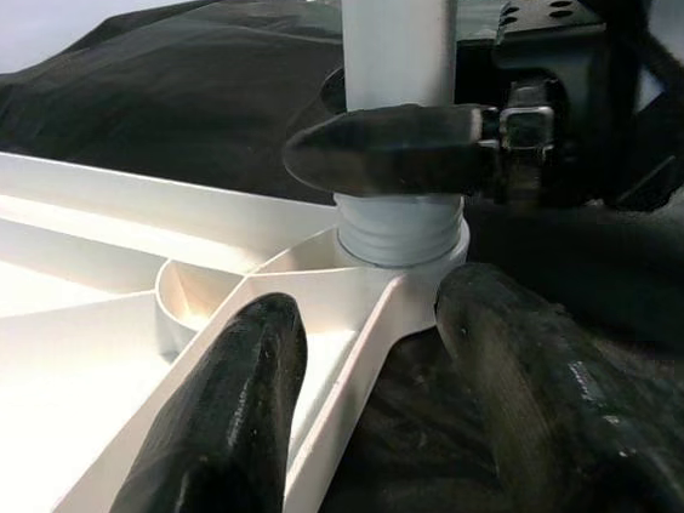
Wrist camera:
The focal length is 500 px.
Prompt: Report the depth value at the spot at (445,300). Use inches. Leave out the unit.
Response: 3.9

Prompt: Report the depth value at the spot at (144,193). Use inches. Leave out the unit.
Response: 9.7

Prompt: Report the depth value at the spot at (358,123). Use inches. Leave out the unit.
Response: 5.9

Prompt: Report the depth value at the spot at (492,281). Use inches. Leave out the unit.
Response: 3.5

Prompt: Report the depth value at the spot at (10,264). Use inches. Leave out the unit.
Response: 9.4

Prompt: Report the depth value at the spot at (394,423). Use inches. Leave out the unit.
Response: 6.6

